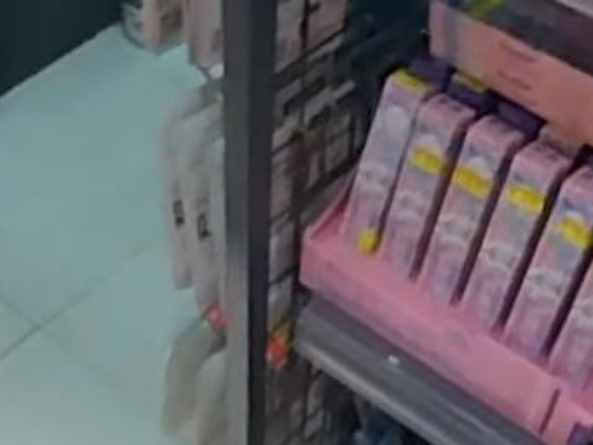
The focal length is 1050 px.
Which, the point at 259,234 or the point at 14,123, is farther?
the point at 14,123

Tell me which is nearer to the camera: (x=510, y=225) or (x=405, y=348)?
(x=510, y=225)

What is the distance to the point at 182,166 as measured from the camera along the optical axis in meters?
0.673

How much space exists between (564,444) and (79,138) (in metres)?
1.801

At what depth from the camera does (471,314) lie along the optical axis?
641mm

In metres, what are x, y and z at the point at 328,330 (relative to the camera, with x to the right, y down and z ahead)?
(0.022, 0.072, 0.705)

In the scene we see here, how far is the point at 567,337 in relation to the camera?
607mm

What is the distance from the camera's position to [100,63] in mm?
2218

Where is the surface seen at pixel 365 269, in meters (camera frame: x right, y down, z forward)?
(0.044, 0.030, 0.676)

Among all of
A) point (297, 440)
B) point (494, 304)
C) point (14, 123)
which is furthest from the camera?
point (14, 123)

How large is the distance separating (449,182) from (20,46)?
1606 millimetres

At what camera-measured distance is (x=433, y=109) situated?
23.80 inches

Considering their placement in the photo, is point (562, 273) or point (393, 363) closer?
point (562, 273)

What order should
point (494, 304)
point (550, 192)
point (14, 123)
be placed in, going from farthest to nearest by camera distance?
point (14, 123), point (494, 304), point (550, 192)

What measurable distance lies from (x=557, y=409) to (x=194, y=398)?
1.097 ft

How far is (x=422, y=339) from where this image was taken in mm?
657

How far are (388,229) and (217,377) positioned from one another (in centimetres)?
21.6

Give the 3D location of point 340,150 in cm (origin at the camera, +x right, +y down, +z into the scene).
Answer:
(3.0, -4.8, 70.9)

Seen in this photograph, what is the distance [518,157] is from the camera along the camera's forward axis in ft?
1.904

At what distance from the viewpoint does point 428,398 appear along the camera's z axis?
2.234 feet

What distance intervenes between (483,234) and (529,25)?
12.2 centimetres

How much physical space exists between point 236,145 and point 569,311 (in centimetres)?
21.0

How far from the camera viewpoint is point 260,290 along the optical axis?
2.211 feet
